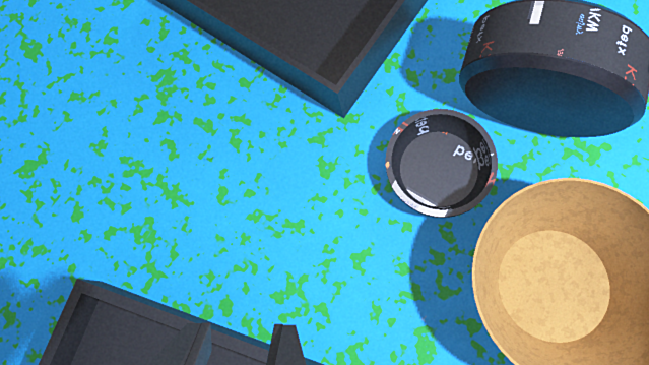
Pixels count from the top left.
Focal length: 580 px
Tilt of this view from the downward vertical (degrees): 14 deg
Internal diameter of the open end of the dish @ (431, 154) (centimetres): 5.1 cm
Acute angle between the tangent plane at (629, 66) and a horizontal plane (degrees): 33 deg
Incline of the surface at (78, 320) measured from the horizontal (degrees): 90 deg
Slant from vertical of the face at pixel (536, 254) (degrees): 90 deg
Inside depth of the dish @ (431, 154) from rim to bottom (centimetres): 1.6 cm
